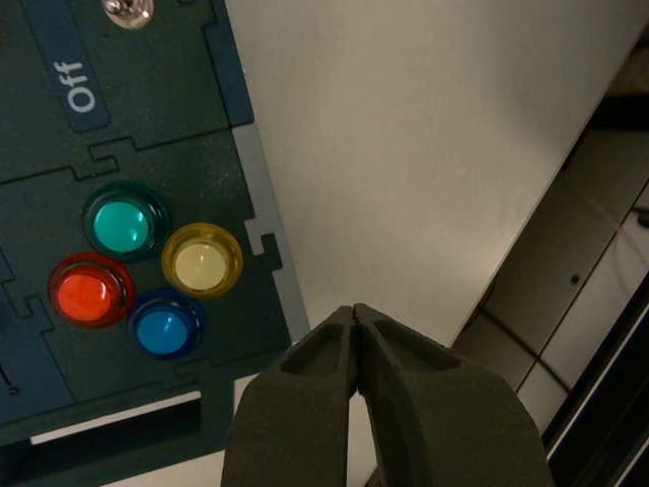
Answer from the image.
the spot at pixel (481, 241) distance to camera: 0.302 metres.
the spot at pixel (333, 144) → the spot at pixel (238, 94) length: 0.106 metres.
the spot at pixel (333, 144) rearward offset from the spot at pixel (143, 258): 0.088 metres.
the spot at pixel (238, 94) distance from lens: 0.169 metres.
the spot at pixel (171, 36) depth: 0.159 metres.
further back: the spot at pixel (594, 206) or the spot at pixel (232, 187): The spot at pixel (594, 206).
